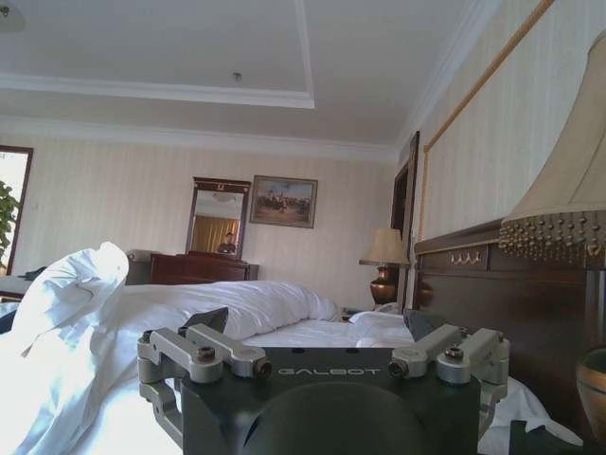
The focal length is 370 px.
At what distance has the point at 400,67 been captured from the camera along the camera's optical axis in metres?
2.777

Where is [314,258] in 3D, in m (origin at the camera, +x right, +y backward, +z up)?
(0.191, -4.363, -0.332)

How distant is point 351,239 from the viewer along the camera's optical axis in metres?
4.345

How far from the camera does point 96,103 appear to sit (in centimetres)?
405.2

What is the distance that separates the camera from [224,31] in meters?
2.710

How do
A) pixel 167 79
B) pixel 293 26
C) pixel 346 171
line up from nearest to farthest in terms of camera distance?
1. pixel 293 26
2. pixel 167 79
3. pixel 346 171

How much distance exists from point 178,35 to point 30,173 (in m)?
3.331

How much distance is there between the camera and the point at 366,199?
4.377 m

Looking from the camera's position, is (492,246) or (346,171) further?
(346,171)

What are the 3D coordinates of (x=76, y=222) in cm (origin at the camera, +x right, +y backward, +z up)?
(-281.7, -467.0, 9.8)

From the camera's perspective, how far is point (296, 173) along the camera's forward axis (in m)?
4.486

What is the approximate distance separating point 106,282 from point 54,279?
0.187 metres

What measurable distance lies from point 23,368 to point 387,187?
398.1 cm

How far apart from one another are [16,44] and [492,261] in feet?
13.261

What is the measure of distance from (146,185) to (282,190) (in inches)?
68.03

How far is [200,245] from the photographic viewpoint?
14.698 ft

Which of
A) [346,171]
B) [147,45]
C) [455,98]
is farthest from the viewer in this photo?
[346,171]

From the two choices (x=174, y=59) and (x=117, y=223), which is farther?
(x=117, y=223)

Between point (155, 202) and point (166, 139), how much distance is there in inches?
31.76

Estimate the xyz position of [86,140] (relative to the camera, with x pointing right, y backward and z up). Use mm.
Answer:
(-2744, -4771, 1156)

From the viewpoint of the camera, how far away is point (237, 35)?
8.973 ft

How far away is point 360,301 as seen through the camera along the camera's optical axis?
167.59 inches

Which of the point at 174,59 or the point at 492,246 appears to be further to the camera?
the point at 174,59
